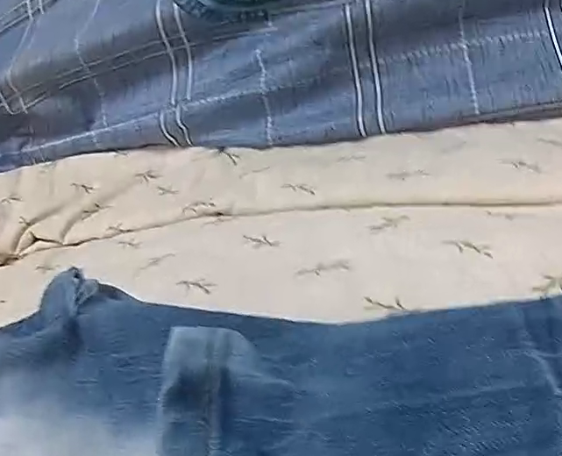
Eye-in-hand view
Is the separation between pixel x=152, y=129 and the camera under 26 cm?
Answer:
No.
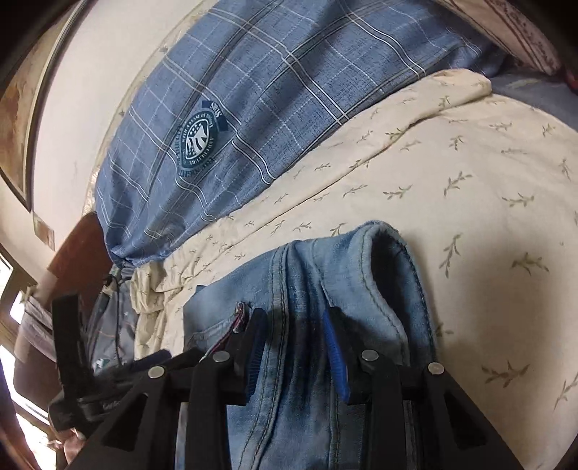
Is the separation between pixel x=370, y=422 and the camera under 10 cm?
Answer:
Yes.
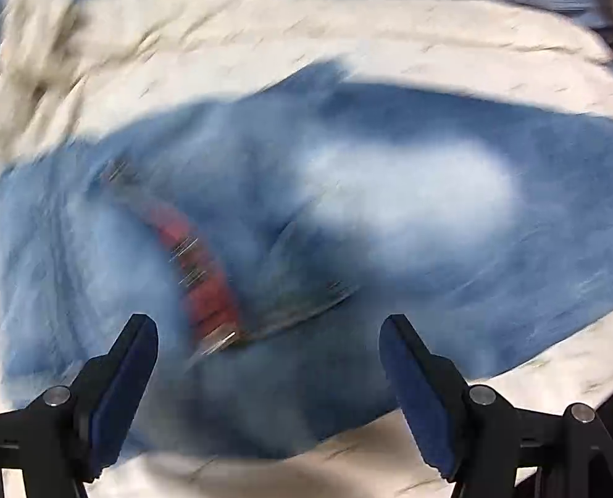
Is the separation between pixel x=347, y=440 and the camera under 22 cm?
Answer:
Yes.
